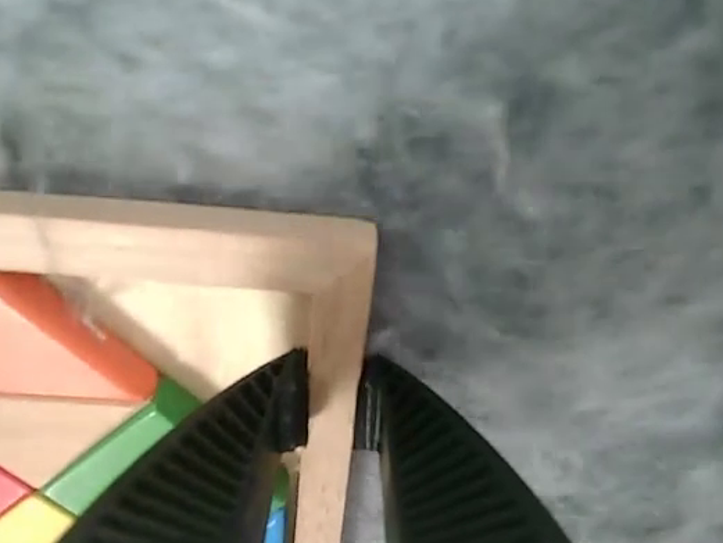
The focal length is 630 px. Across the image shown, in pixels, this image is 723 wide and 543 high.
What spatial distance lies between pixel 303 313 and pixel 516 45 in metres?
0.06

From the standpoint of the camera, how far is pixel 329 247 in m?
0.10

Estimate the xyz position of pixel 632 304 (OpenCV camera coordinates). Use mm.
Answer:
(51, 6, 119)

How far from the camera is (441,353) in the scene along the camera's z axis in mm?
127

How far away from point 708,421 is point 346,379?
0.08m

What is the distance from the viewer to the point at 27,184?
0.12 m

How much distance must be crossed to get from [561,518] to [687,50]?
10.7 cm

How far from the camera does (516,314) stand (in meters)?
0.12

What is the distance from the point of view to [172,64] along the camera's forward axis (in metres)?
0.10

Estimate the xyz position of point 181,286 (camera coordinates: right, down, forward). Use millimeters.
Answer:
(-34, 3, 119)

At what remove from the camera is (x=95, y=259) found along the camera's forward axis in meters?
0.10

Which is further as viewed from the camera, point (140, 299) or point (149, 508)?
point (140, 299)

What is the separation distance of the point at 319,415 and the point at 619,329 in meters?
0.06

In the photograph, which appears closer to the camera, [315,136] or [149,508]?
[149,508]

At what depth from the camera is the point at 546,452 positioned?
0.14 meters

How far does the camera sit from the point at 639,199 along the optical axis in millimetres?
108

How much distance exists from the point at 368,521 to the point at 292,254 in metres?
0.08

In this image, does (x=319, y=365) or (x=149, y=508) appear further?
(x=319, y=365)

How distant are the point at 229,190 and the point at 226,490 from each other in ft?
0.17

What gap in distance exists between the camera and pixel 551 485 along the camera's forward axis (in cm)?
14.5

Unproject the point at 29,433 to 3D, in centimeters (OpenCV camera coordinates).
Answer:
(-6.7, 3.3, 12.7)
